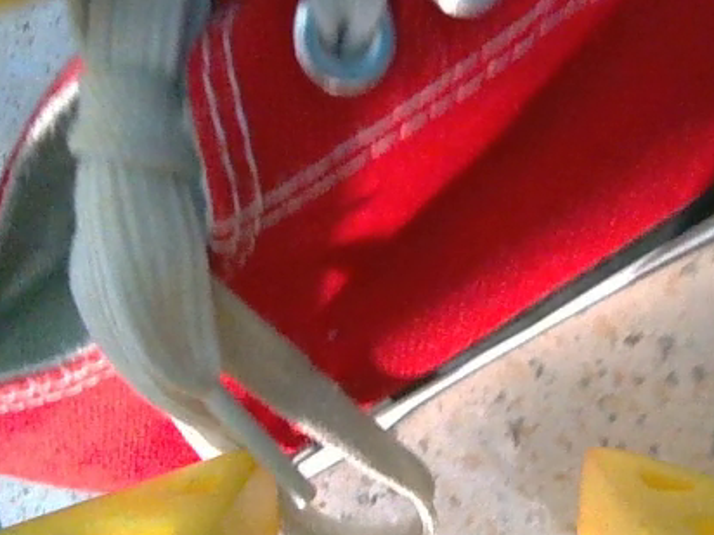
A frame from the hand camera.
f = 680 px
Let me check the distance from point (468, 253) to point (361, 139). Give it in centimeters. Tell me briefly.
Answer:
The segment joining point (468, 253) and point (361, 139) has a length of 2.1 centimetres.
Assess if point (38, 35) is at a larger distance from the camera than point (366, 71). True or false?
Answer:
True
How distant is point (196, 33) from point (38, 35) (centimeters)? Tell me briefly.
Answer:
The straight-line distance between point (38, 35) and point (196, 33) is 19.0 centimetres.
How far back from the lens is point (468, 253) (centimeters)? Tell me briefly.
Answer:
From where the picture was taken, point (468, 253) is about 8.0 centimetres away.
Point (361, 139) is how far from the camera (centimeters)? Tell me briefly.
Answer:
Measured from the camera, point (361, 139) is 6.7 centimetres away.
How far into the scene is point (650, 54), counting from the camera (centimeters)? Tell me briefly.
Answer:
From the viewpoint of this photo, point (650, 54) is 6.8 centimetres away.
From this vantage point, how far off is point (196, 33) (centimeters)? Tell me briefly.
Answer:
From where the picture was taken, point (196, 33) is about 6.5 centimetres away.
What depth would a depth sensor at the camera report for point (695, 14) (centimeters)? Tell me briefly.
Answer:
The camera sees point (695, 14) at a depth of 6.6 centimetres.
